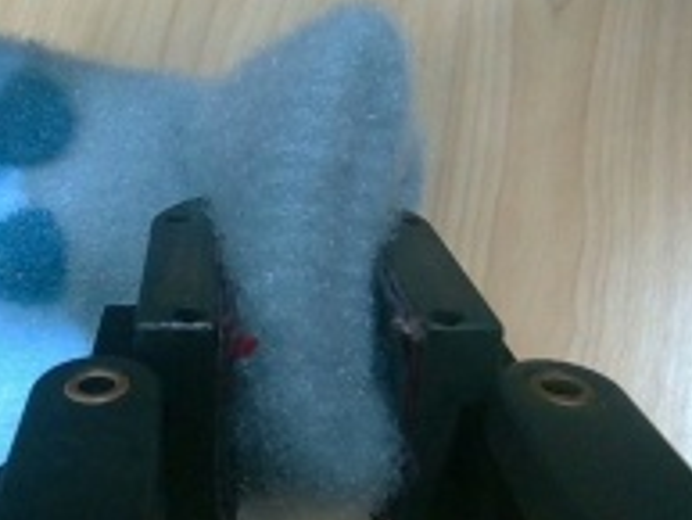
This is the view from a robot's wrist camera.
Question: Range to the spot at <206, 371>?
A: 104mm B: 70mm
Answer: B

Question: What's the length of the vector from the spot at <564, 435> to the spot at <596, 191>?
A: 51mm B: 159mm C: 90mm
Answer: B

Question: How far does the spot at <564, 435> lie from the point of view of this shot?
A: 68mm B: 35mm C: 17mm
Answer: A

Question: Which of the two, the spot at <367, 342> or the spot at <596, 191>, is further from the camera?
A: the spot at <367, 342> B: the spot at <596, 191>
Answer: B

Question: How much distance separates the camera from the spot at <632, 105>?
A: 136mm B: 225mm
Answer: B

